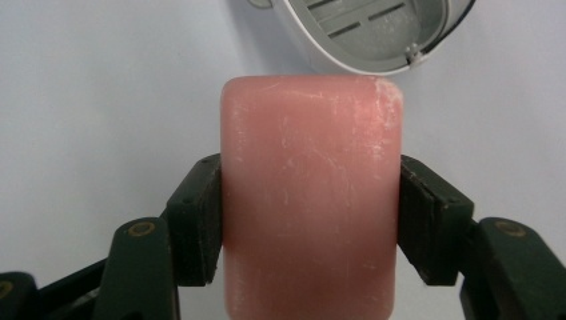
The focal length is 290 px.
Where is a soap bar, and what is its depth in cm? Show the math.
Position in the image: (311, 130)
Edge pixels: (223, 198), (397, 198)
Apparent size = 397 - 223 = 174 px
Actual size ≈ 4.9 cm
Depth = focal length · actual size / apparent size = 290 · 4.9 / 174 = 8.2 cm
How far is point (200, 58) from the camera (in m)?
0.173
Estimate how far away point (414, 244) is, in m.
0.077
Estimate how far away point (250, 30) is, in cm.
17.3
